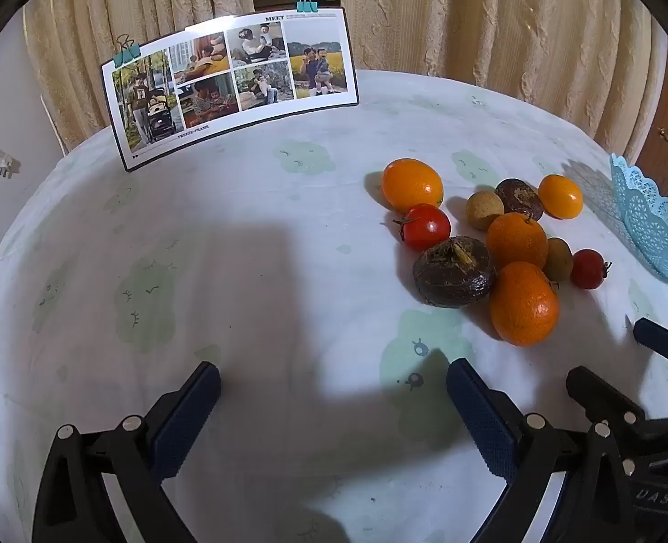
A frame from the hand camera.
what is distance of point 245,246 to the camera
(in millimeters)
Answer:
approximately 157 mm
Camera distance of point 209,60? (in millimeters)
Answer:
approximately 214 mm
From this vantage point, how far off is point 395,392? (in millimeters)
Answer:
approximately 105 mm
